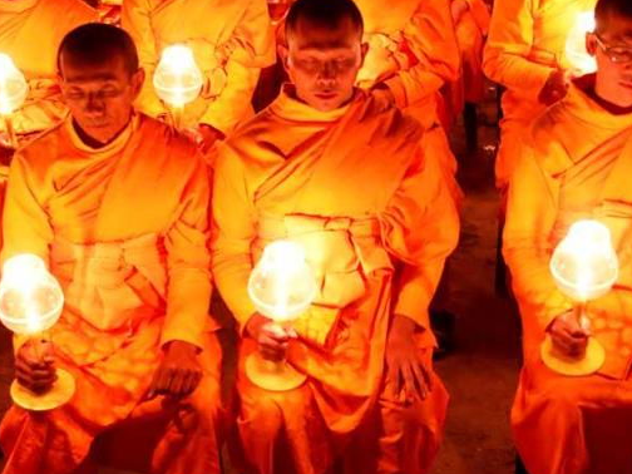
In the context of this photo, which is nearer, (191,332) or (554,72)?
(191,332)

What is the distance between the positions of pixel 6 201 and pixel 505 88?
243cm

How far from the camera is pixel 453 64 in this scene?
17.9ft

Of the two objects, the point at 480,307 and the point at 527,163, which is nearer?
the point at 527,163

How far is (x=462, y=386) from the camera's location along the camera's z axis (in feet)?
16.3

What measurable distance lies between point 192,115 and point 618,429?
223 cm

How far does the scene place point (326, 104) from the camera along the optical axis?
3.89 meters

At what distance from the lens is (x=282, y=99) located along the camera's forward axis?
12.9ft

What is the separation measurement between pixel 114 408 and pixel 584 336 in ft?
4.31

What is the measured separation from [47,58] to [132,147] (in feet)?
5.10

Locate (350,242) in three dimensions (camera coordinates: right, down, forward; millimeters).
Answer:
(100, 18, 3890)

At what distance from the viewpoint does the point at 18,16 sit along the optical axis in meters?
5.28

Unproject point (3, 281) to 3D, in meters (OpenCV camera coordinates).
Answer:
(-0.81, 0.12, 3.48)

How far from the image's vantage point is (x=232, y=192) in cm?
393

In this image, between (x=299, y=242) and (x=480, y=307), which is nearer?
(x=299, y=242)

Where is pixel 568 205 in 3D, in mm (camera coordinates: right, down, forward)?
(733, -91, 3912)

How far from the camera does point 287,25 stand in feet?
12.7

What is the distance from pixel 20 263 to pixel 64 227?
0.42 m

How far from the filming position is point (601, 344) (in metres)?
3.77

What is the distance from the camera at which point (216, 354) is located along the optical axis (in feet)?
12.9

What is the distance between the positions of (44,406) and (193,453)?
0.53m
